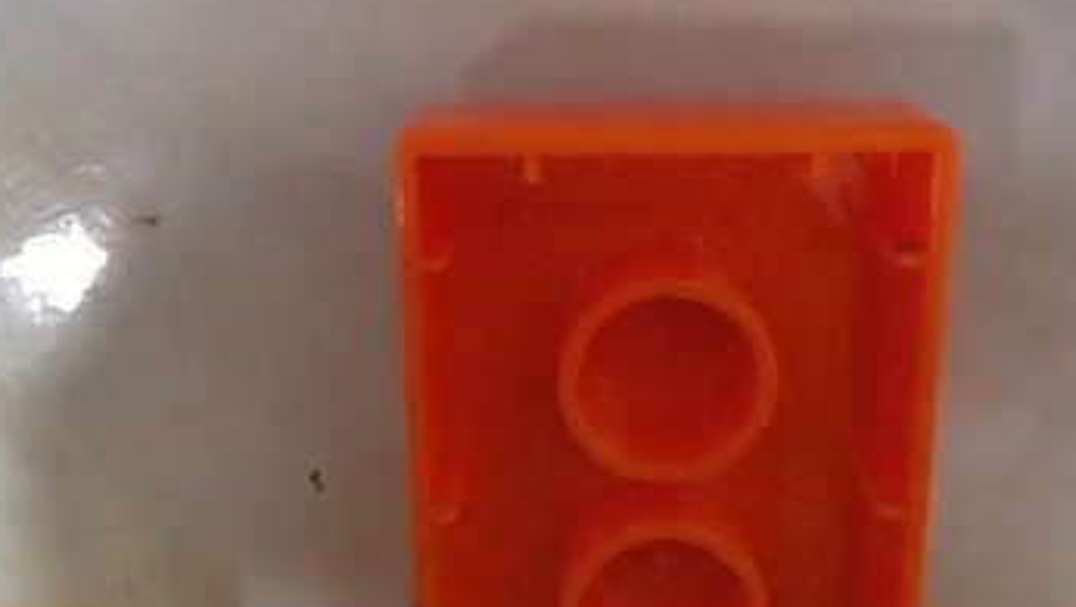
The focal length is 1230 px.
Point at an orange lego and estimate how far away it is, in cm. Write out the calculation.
Pixel: (673, 309)
Endpoints: (415, 527), (922, 527)
Apparent size = 922 - 415 = 507 px
Actual size: about 3.1 cm
Depth = focal length * actual size / apparent size = 1230 * 3.1 / 507 = 7.5 cm
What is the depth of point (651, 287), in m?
0.072
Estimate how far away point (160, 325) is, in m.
0.086
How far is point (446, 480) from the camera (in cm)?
7.7
